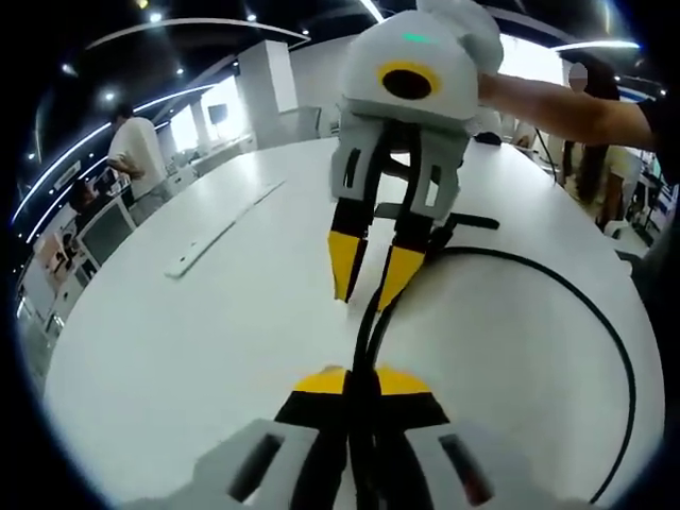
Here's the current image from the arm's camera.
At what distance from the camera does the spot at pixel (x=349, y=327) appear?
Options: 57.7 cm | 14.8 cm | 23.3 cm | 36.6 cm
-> 14.8 cm
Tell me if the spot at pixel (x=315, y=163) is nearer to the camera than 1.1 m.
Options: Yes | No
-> Yes
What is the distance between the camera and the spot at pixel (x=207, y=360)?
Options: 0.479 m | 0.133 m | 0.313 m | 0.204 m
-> 0.133 m
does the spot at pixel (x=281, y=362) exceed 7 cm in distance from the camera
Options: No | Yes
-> Yes
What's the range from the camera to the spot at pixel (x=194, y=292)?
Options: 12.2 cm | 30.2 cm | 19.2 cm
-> 19.2 cm
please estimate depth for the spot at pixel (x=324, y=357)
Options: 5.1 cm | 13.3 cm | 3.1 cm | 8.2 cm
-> 13.3 cm
